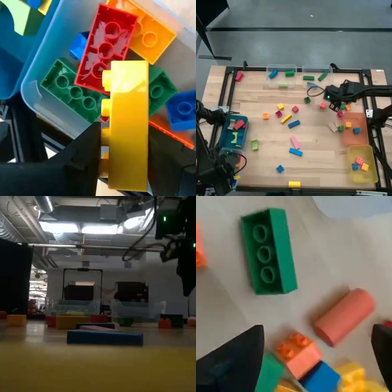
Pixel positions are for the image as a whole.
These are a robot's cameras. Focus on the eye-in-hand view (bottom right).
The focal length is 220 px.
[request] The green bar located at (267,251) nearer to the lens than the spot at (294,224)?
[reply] yes
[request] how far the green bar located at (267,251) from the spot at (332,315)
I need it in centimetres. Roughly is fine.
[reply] My estimate is 9 centimetres.
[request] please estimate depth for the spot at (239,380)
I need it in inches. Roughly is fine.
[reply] I'd estimate 3 inches.
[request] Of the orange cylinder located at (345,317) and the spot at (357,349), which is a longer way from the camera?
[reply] That would be the spot at (357,349).
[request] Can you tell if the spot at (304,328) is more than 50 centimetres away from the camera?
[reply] no
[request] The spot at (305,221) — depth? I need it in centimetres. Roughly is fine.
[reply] Approximately 21 centimetres.
